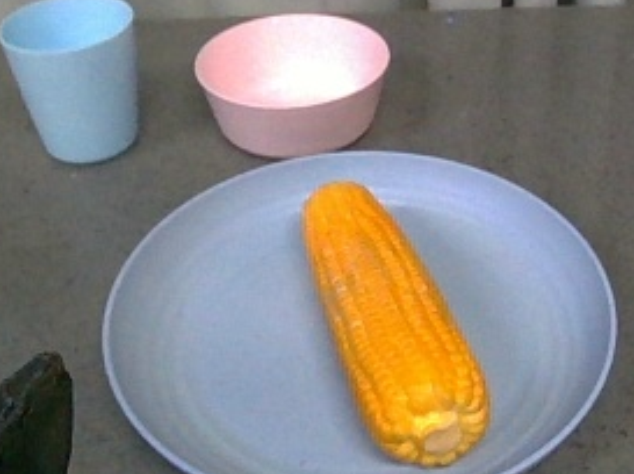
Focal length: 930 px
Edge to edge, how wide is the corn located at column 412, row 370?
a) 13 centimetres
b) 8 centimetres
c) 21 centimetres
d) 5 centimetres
d

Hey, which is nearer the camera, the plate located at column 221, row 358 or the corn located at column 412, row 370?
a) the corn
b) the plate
a

